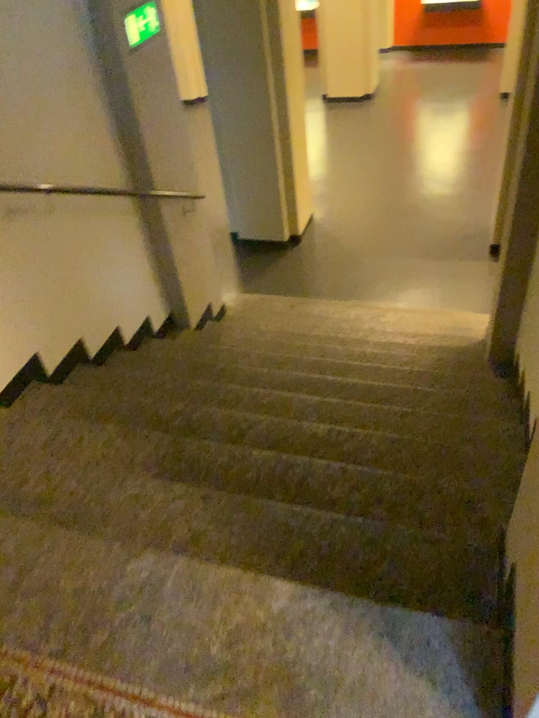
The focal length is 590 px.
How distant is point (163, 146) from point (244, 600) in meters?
2.85

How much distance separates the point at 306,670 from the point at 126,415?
1.53 meters

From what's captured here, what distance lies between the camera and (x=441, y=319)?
457cm

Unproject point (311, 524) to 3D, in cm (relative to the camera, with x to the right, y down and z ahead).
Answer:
(12, 50, 169)

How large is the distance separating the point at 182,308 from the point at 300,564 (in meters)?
2.77

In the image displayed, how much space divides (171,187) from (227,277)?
1.19m

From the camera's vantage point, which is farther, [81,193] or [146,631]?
[81,193]

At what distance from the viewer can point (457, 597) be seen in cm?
144

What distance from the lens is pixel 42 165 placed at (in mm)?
2689

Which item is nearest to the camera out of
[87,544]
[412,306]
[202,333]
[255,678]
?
[255,678]

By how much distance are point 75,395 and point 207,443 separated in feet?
2.62

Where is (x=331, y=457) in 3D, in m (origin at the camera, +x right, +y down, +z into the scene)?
(0.23, 0.39, 2.20)

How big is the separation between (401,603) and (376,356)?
223 centimetres

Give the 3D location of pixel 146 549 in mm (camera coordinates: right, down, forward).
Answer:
(-332, 539, 1608)

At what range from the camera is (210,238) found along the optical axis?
4.30 m

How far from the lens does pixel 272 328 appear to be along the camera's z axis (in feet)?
13.7

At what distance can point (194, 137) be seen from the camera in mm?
3795

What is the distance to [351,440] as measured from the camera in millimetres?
2354

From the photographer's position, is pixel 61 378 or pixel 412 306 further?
pixel 412 306

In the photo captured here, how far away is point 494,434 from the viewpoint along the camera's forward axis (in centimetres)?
237

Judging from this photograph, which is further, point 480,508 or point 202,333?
point 202,333

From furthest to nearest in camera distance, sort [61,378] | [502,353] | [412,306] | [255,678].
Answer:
[412,306] > [502,353] > [61,378] > [255,678]

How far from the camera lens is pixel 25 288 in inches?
105
